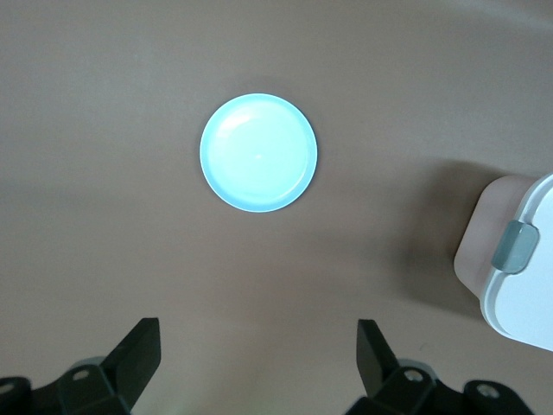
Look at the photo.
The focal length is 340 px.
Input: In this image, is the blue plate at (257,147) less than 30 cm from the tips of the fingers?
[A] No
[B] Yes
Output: [A] No
